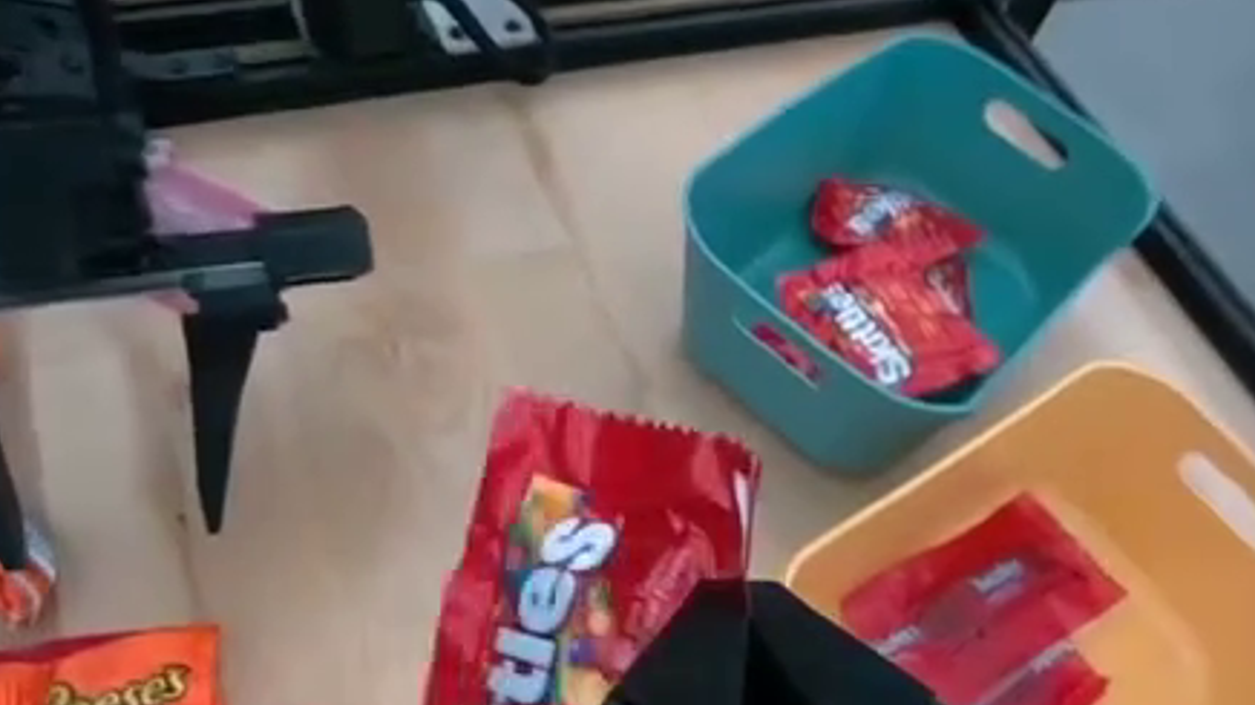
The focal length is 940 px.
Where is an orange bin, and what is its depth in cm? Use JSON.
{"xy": [1253, 628], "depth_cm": 36.2}
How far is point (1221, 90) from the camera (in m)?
2.119
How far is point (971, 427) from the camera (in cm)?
42.9
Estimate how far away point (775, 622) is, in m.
0.092
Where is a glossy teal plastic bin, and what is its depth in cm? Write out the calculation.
Pixel: (887, 128)
Edges: (763, 125), (1017, 358)
Size in the image = √((1017 − 763)² + (358 − 125)²) = 345 px
Physical size ≈ 16.2 cm
Distance from the camera = focal length × physical size ÷ size in the image = 940 × 16.2 ÷ 345 = 44.1 cm
